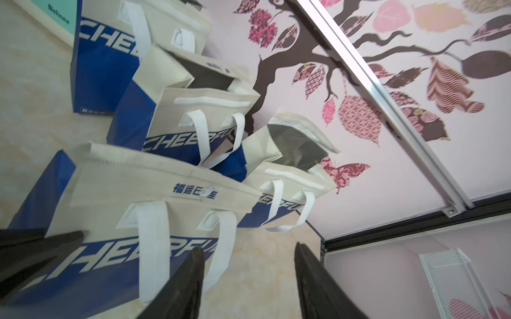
The white handle seen at (153, 248), left or right of the fingertips, and how much in mm? Count right as positive.
Answer:
-85
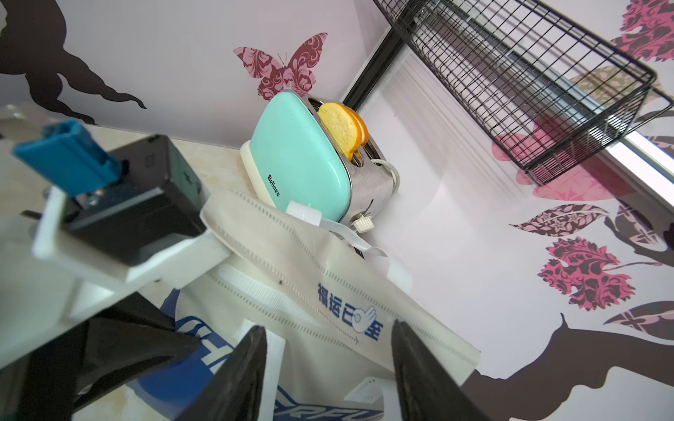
The toaster seen at (306, 160), left or right of the fingertips, and how much in mm? Count right as positive.
Answer:
-38
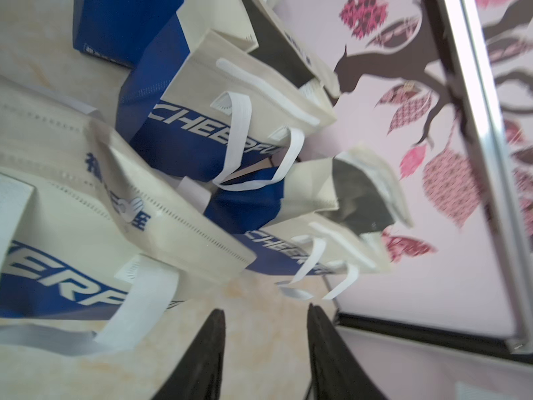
The bag seen at (57, 242), left or right of the fingertips, and how much in mm? Count right as positive.
Answer:
-113
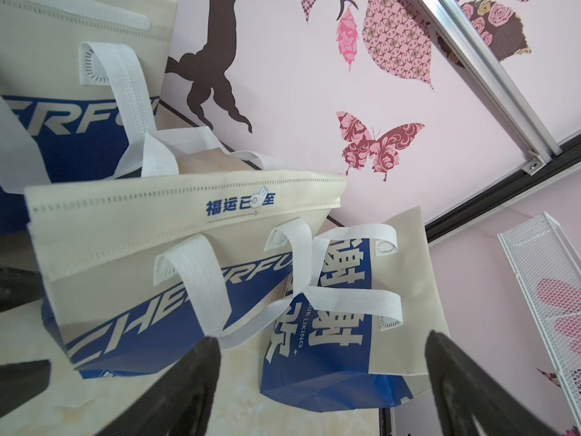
The bag seen at (134, 233), left or right of the fingertips, and how much in mm? Use signs: + is right.
Answer:
-99
